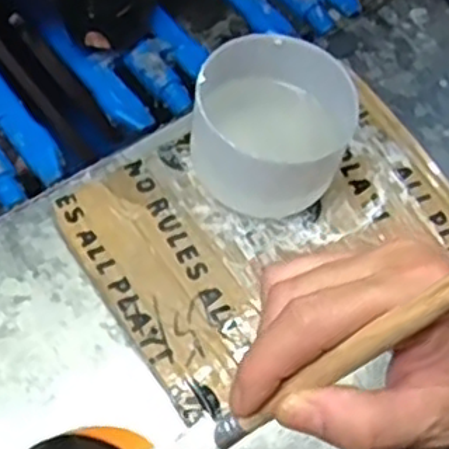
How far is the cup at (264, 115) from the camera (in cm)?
48.8
